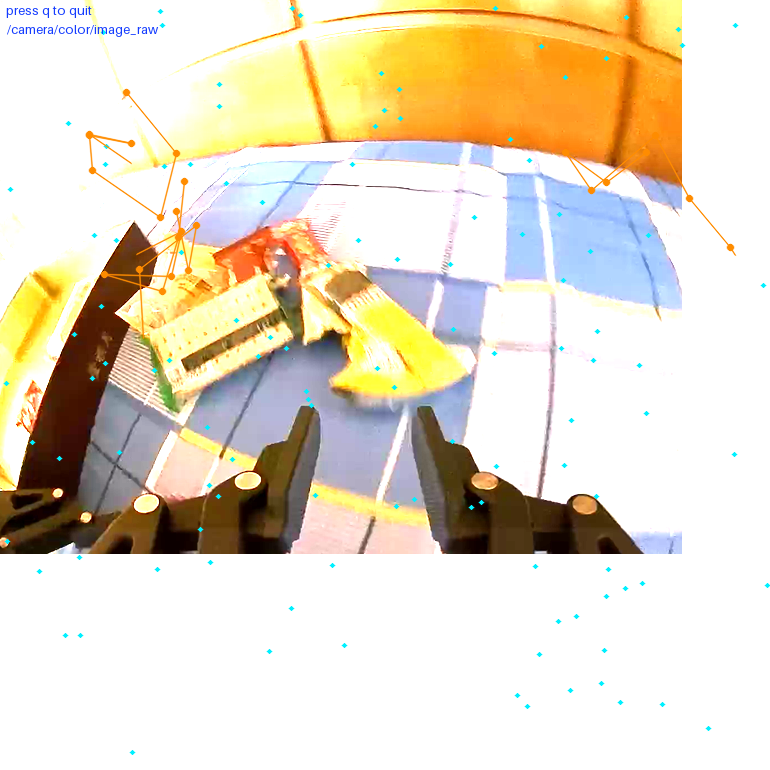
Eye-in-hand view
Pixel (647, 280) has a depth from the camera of 189 mm.
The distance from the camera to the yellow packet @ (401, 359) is 165 mm.
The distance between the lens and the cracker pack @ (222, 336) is 204 mm.
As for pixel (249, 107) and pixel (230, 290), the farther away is pixel (249, 107).
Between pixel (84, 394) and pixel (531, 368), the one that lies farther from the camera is pixel (84, 394).
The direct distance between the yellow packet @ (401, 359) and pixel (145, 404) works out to 183 mm.
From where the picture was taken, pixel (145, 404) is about 206 mm away.
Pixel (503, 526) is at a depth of 52 mm.
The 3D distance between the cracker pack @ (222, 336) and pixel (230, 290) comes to 30 mm.
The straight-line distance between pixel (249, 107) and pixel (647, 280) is 526 mm.
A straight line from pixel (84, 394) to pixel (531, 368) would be 313 mm long.
